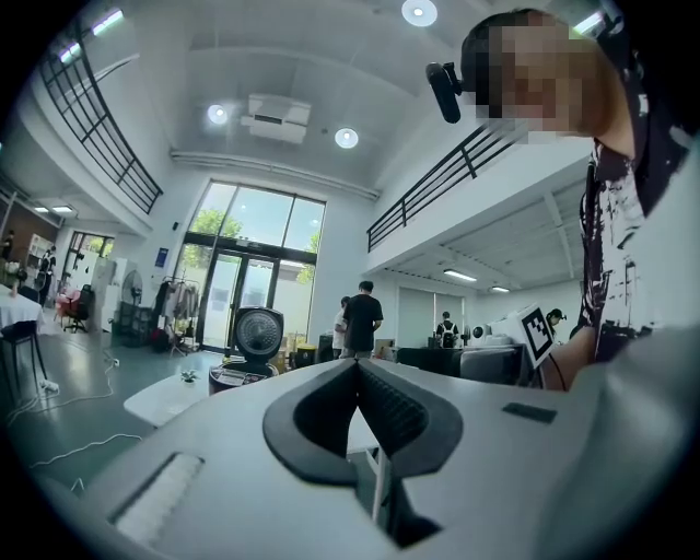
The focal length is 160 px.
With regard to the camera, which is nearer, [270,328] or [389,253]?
[270,328]

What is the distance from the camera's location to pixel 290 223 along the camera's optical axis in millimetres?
4228

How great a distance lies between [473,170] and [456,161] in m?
0.432

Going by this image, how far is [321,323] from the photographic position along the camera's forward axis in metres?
3.774

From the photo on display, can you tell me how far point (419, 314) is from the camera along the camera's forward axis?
4799 millimetres

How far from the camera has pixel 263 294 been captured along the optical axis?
365.5cm

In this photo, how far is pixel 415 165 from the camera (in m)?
3.020

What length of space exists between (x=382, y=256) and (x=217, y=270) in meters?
3.910

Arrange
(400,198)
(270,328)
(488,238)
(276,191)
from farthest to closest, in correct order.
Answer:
(276,191) > (400,198) > (488,238) > (270,328)

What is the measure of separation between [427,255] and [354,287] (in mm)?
1896

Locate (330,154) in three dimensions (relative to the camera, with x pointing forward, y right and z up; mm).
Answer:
(4250, -627, 3685)

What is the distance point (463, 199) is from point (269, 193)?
4716 millimetres

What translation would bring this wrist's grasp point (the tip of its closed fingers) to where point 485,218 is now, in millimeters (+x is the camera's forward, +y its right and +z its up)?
(1455, 1545, 755)

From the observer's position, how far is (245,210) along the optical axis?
3839 mm

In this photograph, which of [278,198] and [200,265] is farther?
[278,198]

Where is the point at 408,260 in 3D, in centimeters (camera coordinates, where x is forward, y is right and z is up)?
(371.6, 131.3, 40.2)

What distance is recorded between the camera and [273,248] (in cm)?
388.5

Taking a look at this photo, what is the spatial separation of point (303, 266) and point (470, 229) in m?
3.670

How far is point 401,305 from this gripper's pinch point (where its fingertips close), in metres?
4.784

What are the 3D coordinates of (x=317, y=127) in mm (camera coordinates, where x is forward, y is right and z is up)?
(3363, -884, 3910)

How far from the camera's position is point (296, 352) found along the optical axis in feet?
10.211

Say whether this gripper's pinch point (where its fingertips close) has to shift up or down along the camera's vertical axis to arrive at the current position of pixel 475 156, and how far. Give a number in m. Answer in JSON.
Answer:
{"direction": "up", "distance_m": 1.692}

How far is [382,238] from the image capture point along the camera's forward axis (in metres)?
3.891

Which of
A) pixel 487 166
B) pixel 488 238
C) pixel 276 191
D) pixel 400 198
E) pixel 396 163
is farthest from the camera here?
pixel 276 191

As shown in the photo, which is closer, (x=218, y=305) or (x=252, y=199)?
(x=218, y=305)

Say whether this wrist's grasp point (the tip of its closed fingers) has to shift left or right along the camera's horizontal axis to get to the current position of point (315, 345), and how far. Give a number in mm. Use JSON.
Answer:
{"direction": "left", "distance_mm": 850}

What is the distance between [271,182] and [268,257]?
211.4 centimetres
